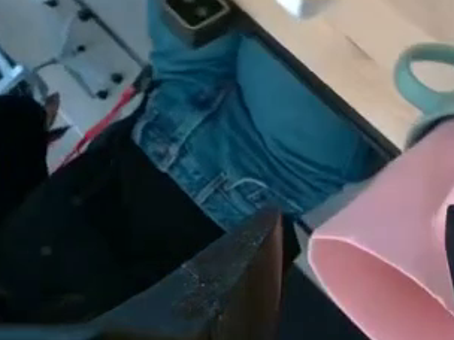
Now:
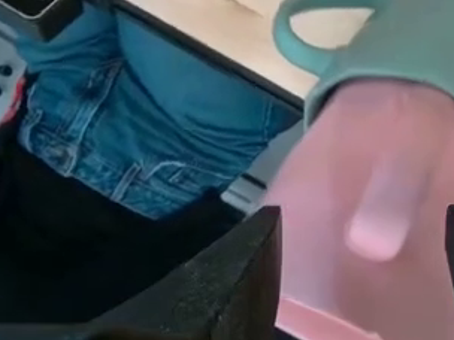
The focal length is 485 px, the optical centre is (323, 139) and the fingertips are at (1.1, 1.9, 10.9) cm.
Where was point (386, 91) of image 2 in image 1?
out of view
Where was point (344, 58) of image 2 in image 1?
[450, 100]
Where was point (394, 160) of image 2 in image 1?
out of view
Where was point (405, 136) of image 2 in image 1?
out of view
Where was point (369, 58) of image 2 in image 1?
out of view
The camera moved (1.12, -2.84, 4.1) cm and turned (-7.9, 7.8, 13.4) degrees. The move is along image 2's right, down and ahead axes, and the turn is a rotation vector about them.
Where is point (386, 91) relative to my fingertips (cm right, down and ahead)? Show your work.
In image 1: out of view, so can't triangulate
Depth ~ 16.4 cm
Right of the camera = (x - centre x) * depth / focal length = (386 - 323) * 16.4 / 485 = 2.1 cm
Down from the camera = (y - centre y) * depth / focal length = (91 - 139) * 16.4 / 485 = -1.6 cm
From the fingertips = (right, down, depth) - fingertips = (2.1, -1.6, 16.4) - (1.1, 1.9, 10.9) = (1.0, -3.5, 5.5) cm
Between the fingers? no
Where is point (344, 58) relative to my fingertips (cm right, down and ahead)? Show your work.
In image 1: (450, 100)
Lens distortion: small
With the camera's turn undone = (450, 100) rotated by (7.9, -7.8, -13.4) degrees = (364, 13)
Parallax in y = 13 - 58 = -45 px
Pixels from centre = 13 - 139 = -126 px
Depth = (focal length * move down - pixels from centre * move ahead) / parallax = (485 * (-2.84) - (-126) * 4.1) / (-45) = (-1377.4 - (-516.6)) / (-45) = -860.8 / (-45) = 19.1 cm
Right of the camera = (x - centre x) * depth / focal length = (344 - 323) * 19.1 / 485 = 0.8 cm
Down from the camera = (y - centre y) * depth / focal length = (58 - 139) * 19.1 / 485 = -3.2 cm
From the fingertips = (right, down, depth) - fingertips = (0.8, -3.2, 19.1) - (1.1, 1.9, 10.9) = (-0.3, -5.1, 8.2) cm
Between the fingers? no
